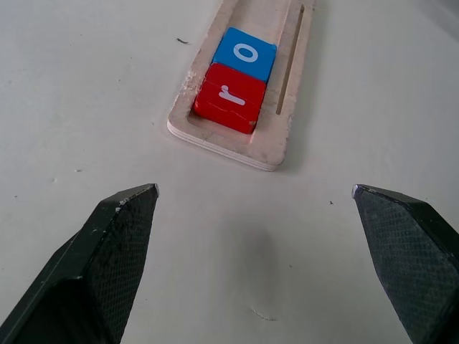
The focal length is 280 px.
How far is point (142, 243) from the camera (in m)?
0.09
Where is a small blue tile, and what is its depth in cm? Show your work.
Position in the image: (241, 51)
Edges: (220, 43), (272, 64)
Span in pixels = sqrt((272 - 220)^2 + (64 - 43)^2) = 56 px
Real span: about 3.3 cm
Distance = focal length * real span / span in pixels = 280 * 3.3 / 56 = 16.5 cm
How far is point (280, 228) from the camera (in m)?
0.14
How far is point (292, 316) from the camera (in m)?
0.12
